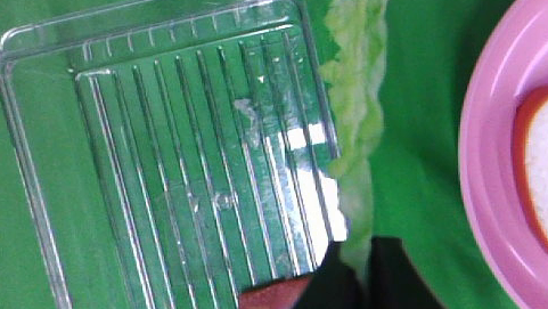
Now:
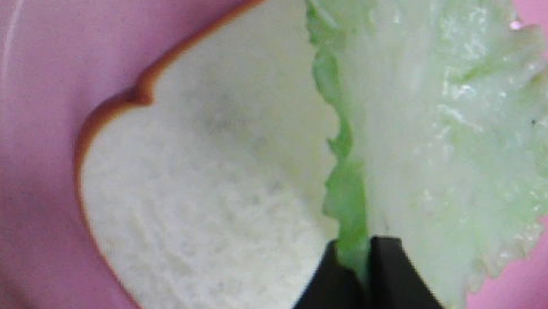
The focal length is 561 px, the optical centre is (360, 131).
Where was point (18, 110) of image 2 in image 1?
[507, 75]
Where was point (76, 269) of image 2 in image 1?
[499, 168]
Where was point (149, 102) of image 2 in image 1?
out of view
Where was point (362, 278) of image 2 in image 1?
on the gripper
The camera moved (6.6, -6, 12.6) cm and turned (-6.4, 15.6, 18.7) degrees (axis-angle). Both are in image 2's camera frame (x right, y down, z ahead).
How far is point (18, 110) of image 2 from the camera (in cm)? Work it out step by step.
Match in image 1: (507, 75)
Lens distortion: small
Corrected for the turn = (507, 75) rotated by (6.4, -15.6, -18.7) degrees = (319, -6)
Shift in x = 319 - 18 = 301 px
Pixels from centre = 319 - 360 = -41 px
Depth = (focal length * move right - pixels from centre * move ahead) / shift = (561 * 6.6 - (-41) * 12.6) / 301 = (3702.6 - (-516.6)) / 301 = 4219.2 / 301 = 14.0 cm
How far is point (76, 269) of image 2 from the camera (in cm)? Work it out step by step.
Match in image 1: (499, 168)
Lens distortion: small
Corrected for the turn = (499, 168) rotated by (6.4, -15.6, -18.7) degrees = (340, 85)
Shift in x = 340 - 76 = 264 px
Pixels from centre = 340 - 360 = -20 px
Depth = (focal length * move right - pixels from centre * move ahead) / shift = (561 * 6.6 - (-20) * 12.6) / 264 = (3702.6 - (-252)) / 264 = 3954.6 / 264 = 15.0 cm
